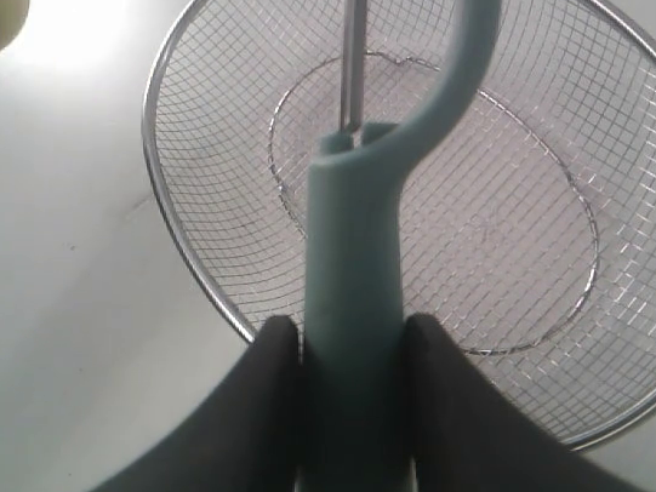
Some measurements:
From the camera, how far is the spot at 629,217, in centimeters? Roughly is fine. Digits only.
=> 28
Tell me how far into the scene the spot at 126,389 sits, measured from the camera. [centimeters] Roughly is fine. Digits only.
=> 36
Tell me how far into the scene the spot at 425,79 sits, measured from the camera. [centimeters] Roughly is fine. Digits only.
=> 35
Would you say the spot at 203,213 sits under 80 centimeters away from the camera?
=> yes
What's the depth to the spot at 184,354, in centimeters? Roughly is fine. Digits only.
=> 36
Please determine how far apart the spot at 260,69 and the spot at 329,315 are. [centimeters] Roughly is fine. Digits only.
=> 31
